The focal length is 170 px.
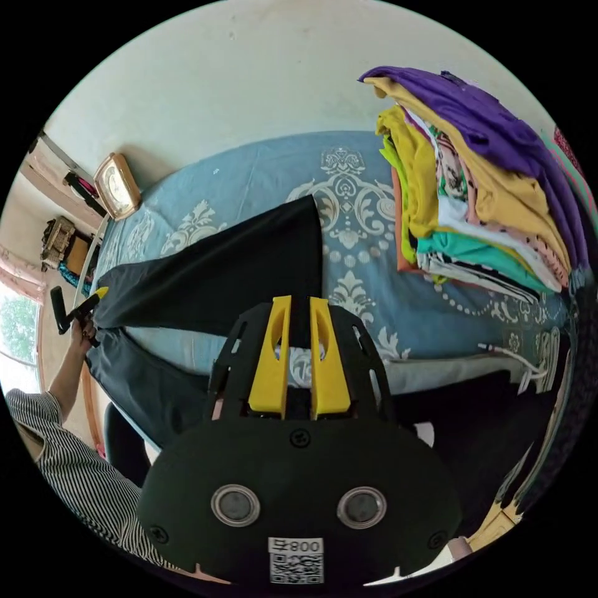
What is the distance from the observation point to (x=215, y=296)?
1.152 feet

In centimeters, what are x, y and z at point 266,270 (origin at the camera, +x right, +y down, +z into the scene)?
(-7.1, -6.8, 33.8)

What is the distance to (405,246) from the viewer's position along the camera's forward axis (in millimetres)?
239

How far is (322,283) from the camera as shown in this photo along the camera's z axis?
12.20 inches

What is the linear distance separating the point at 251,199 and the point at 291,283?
0.28 m

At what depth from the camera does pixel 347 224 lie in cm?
32.8

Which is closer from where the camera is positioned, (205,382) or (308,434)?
(308,434)

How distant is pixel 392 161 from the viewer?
0.28 metres

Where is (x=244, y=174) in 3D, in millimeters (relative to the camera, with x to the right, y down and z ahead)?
(-180, -405, 440)

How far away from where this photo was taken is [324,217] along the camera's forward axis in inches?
13.51

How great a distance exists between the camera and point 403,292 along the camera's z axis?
274 mm

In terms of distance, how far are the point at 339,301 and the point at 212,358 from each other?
0.28m

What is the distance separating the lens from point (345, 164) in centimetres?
37.3

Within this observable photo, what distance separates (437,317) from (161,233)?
2.709 ft

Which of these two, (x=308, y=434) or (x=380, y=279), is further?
(x=380, y=279)

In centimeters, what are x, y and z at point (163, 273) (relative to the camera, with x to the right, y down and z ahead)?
(-40.6, -8.9, 41.2)

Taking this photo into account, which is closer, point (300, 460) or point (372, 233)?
point (300, 460)

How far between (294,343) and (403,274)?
23.1 centimetres

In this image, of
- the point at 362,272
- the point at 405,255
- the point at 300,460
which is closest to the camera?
the point at 300,460

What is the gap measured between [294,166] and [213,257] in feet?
1.10

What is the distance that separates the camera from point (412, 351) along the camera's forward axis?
24.8cm

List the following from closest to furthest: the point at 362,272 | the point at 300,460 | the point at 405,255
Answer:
the point at 300,460
the point at 405,255
the point at 362,272

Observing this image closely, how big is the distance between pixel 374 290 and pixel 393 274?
48 millimetres
